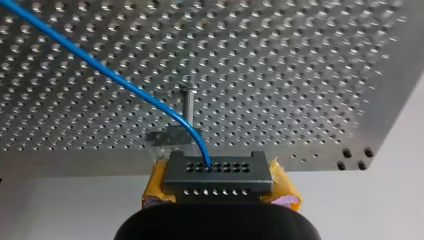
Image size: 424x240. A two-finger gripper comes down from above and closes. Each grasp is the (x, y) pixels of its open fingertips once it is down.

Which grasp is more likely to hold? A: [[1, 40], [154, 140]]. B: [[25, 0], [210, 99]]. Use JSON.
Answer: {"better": "B", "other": "misses"}

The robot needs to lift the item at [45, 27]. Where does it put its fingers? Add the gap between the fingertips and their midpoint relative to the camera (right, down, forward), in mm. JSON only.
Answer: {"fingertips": [[18, 12], [218, 92]], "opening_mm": 86, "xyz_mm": [-36, -31, 129]}

